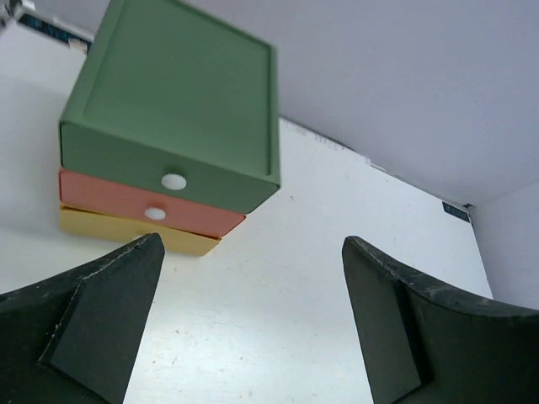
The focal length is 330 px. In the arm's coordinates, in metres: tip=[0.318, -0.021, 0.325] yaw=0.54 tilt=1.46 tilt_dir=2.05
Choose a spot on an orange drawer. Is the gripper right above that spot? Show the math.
Orange drawer: at (85, 193)
Where the gripper would land: (119, 342)
Offset right in the picture ≈ -0.080 m
Offset up in the picture ≈ 0.114 m
Picture right, in the arm's axes = (cos(yaw), sin(yaw)) = (cos(0.54), sin(0.54)) = (0.858, 0.514)
Picture up, in the arm's axes = (-sin(yaw), cos(yaw)) = (-0.514, 0.858)
Move = offset right × picture right + offset up × picture up = -0.080 × (0.858, 0.514) + 0.114 × (-0.514, 0.858) = (-0.127, 0.057) m
Goal = tip + move = (0.318, -0.021) + (-0.127, 0.057) = (0.191, 0.036) m
Length of the move = √((-0.127)² + 0.057²) = 0.139 m
Lined up (within 0.02 m)? 0.139 ≥ 0.02, so no
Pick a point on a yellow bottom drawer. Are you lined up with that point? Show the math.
Yellow bottom drawer: at (94, 225)
Where the gripper would land: (119, 342)
Offset right in the picture ≈ -0.063 m
Offset up in the picture ≈ 0.118 m
Picture right, in the arm's axes = (cos(yaw), sin(yaw)) = (cos(0.54), sin(0.54)) = (0.858, 0.514)
Picture up, in the arm's axes = (-sin(yaw), cos(yaw)) = (-0.514, 0.858)
Move = offset right × picture right + offset up × picture up = -0.063 × (0.858, 0.514) + 0.118 × (-0.514, 0.858) = (-0.115, 0.069) m
Goal = tip + move = (0.318, -0.021) + (-0.115, 0.069) = (0.203, 0.048) m
Length of the move = √((-0.115)² + 0.069²) = 0.134 m
Lined up (within 0.02 m)? 0.134 ≥ 0.02, so no
